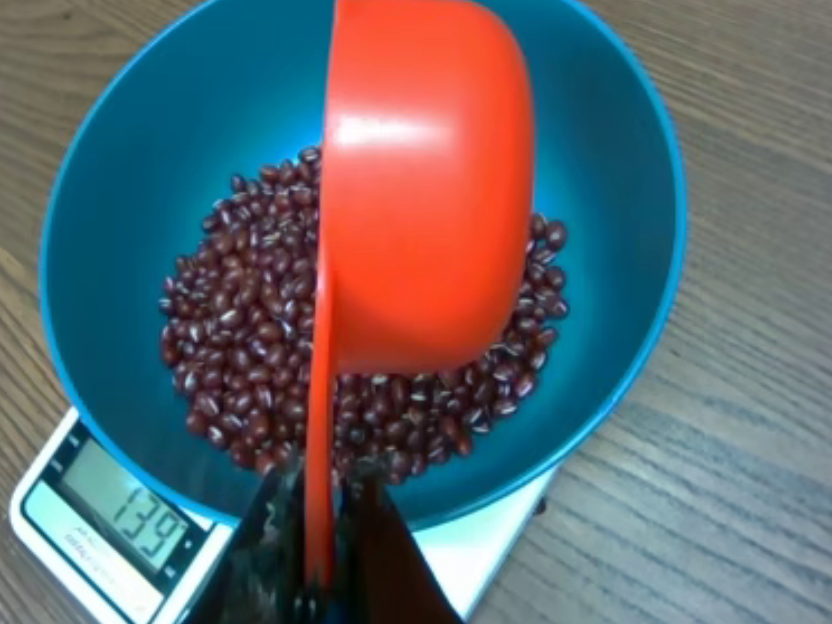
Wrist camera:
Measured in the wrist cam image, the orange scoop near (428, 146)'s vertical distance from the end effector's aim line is 43 millimeters up.
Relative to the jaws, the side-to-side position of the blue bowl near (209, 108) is 46 millimeters to the left.
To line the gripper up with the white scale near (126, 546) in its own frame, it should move 74 millimeters to the left and 127 millimeters down.
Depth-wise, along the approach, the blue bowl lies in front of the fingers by 169 millimeters.
